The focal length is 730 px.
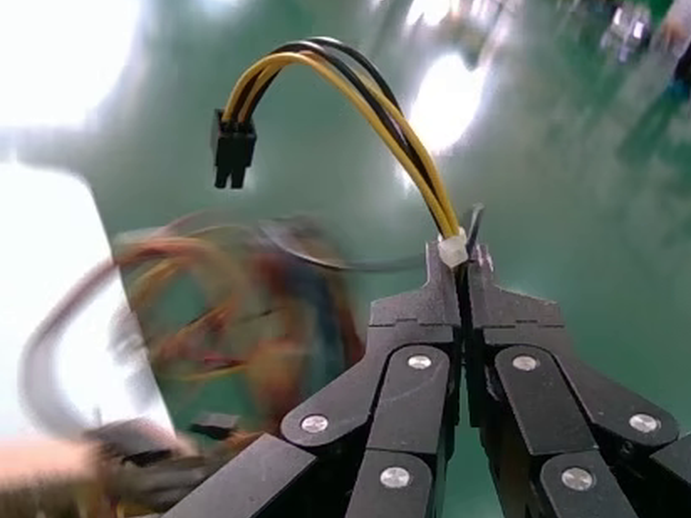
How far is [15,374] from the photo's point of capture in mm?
911

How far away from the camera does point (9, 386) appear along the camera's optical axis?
89.2 cm

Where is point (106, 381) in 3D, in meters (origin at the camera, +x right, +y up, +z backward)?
(-0.300, -0.155, -0.957)

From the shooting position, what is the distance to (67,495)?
549mm

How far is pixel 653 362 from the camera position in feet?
9.956

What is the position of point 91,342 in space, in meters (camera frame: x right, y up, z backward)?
(-0.331, -0.111, -0.996)

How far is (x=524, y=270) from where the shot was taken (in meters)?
3.237

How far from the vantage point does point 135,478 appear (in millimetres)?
578

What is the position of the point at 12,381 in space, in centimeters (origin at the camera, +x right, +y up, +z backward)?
(-39.1, -14.5, -90.1)

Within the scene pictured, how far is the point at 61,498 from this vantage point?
54.7 centimetres

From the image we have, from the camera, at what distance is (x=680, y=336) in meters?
3.302

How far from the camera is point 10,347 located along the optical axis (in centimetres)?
93.8
